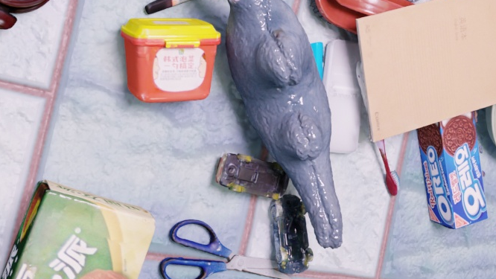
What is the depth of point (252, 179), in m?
0.750
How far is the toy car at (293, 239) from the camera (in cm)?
79.1
